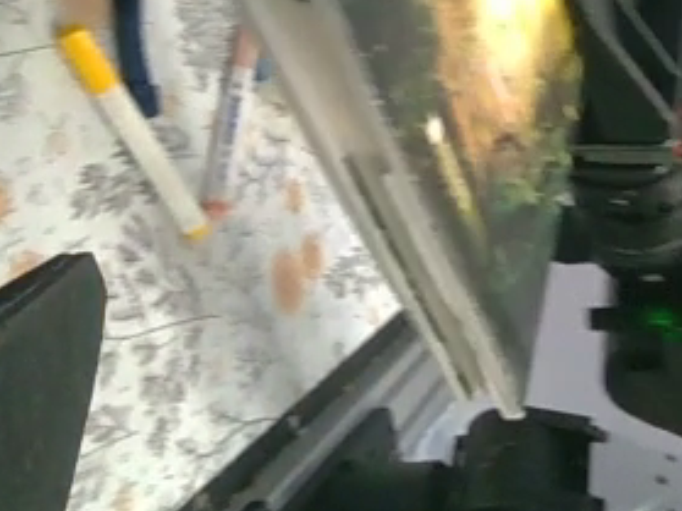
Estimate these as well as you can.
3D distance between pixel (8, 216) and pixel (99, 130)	7.2 centimeters
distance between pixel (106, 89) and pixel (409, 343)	39.1 centimeters
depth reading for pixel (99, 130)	45.6 centimeters
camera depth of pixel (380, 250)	20.0 centimeters
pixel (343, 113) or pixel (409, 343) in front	Pixel (343, 113)
